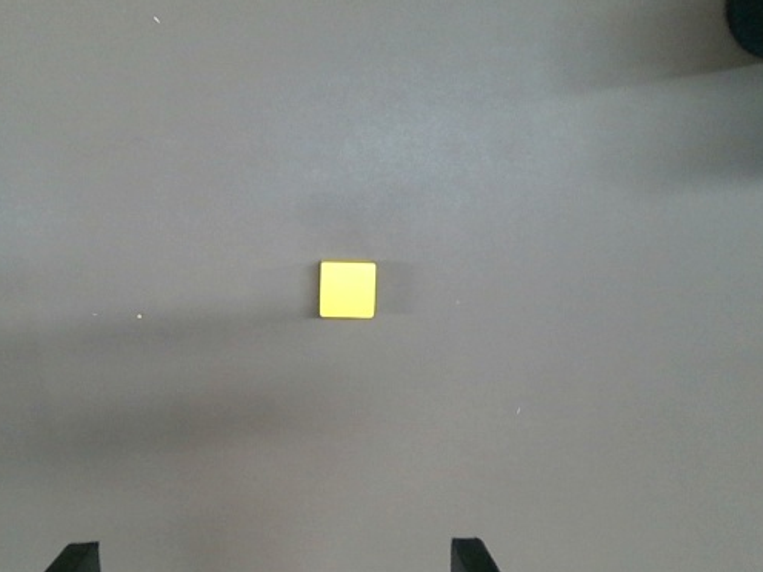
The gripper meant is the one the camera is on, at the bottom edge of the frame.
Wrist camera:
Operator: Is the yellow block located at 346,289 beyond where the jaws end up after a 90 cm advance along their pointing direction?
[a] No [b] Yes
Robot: [a] No
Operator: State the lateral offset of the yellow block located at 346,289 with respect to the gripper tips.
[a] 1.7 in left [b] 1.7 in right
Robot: [b] 1.7 in right
